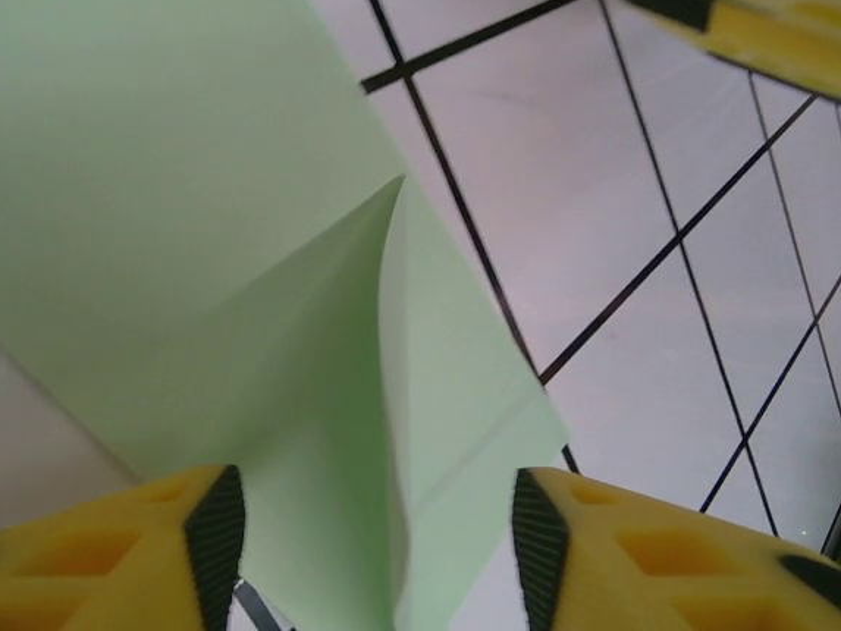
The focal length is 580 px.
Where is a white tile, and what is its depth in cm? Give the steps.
Position in the image: (530, 109)
Endpoints: (503, 37), (614, 295)
Size in the image = √((614 − 503)² + (295 − 37)²) = 281 px
True size ≈ 9.4 cm
Distance = focal length × true size / size in the image = 580 × 9.4 / 281 = 19.4 cm
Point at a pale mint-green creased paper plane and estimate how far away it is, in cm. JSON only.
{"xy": [159, 190], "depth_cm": 11.6}
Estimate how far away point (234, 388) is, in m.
0.123
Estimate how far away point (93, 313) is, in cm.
10.8
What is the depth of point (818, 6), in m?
0.083
